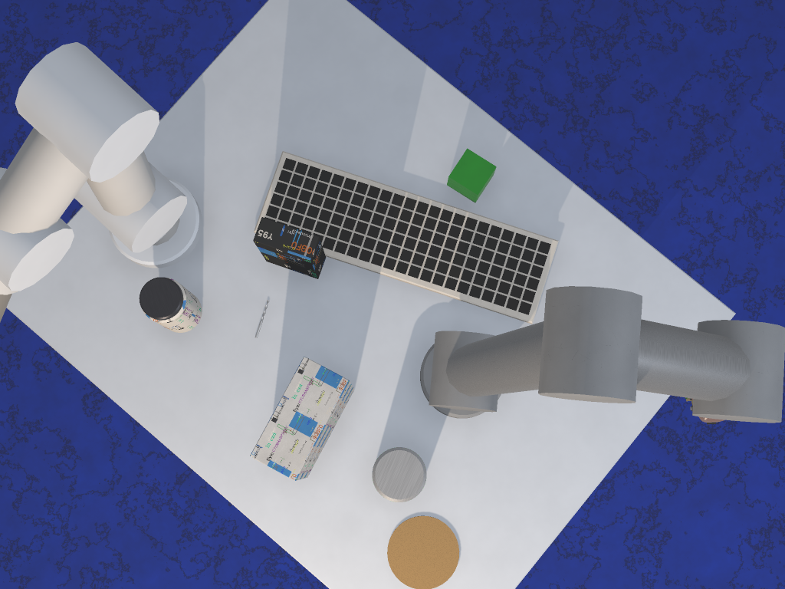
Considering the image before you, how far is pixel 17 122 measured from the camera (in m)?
2.555

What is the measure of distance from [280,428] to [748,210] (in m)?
1.523

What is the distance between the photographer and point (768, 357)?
1.168 m

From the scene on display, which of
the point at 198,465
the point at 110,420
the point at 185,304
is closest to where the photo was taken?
the point at 185,304

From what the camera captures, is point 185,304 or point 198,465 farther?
point 198,465

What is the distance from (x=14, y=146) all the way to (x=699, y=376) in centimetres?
190.3

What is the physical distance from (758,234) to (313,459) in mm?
1413

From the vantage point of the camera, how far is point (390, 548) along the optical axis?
158.1 centimetres

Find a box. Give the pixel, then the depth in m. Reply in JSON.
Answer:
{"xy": [303, 420], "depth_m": 1.402}

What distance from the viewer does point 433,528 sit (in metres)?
1.585

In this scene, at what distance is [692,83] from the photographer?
2570 millimetres

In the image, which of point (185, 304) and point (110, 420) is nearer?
point (185, 304)

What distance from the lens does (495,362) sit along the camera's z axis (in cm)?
126.2

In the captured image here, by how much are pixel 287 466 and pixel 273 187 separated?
45.6 centimetres

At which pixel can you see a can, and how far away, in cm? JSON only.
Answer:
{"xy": [399, 475], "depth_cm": 149.1}

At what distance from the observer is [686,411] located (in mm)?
2462

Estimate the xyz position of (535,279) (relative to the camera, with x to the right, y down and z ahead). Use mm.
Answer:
(210, -22, 1624)

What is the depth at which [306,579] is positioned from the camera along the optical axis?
240.9 centimetres

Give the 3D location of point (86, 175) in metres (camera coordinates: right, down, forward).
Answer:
(-0.327, -0.127, 1.179)
